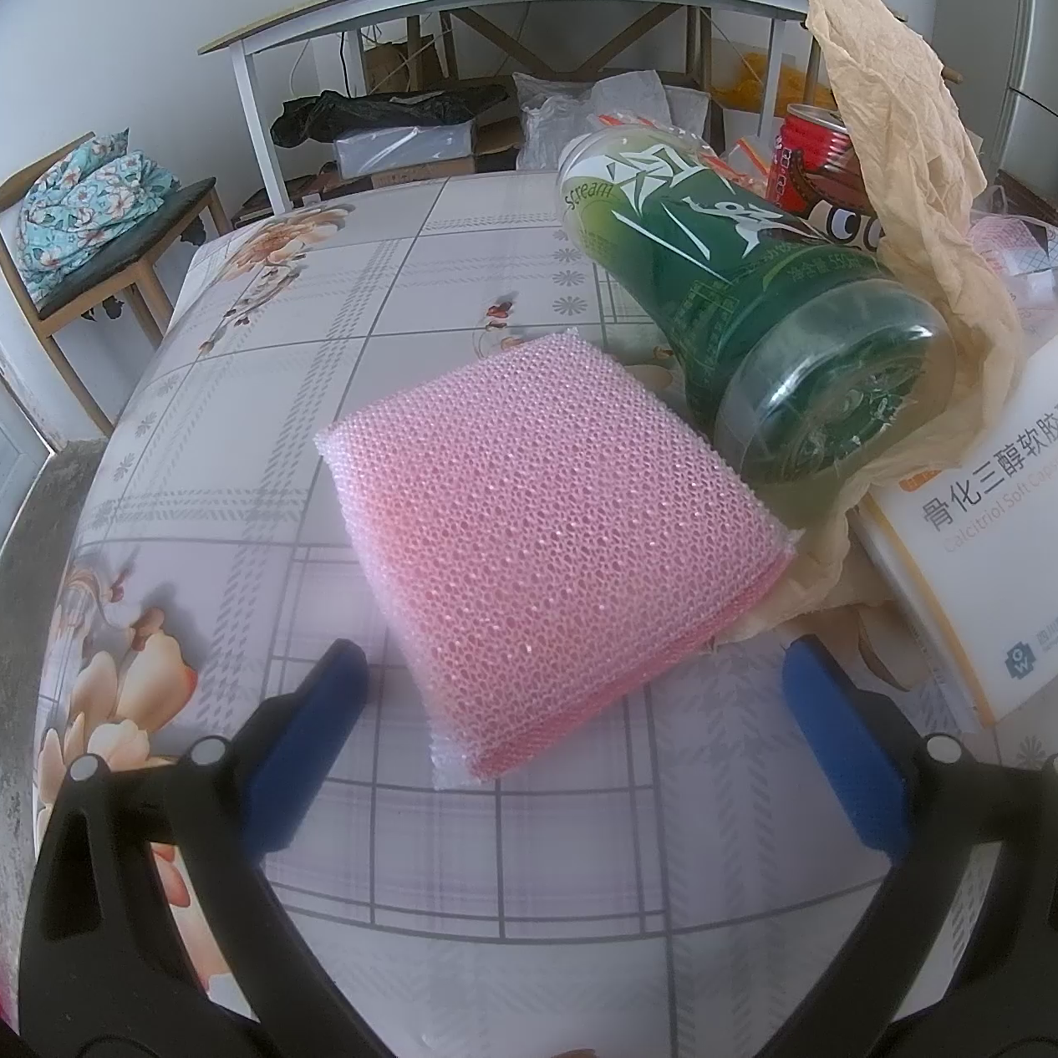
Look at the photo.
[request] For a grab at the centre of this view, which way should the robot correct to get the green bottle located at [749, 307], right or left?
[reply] right
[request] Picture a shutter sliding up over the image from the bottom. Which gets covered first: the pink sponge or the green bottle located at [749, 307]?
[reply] the pink sponge
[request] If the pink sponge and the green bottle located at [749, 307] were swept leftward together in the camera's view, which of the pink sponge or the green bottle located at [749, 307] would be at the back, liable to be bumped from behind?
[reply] the green bottle
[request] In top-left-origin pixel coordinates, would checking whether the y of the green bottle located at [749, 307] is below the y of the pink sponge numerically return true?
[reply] yes
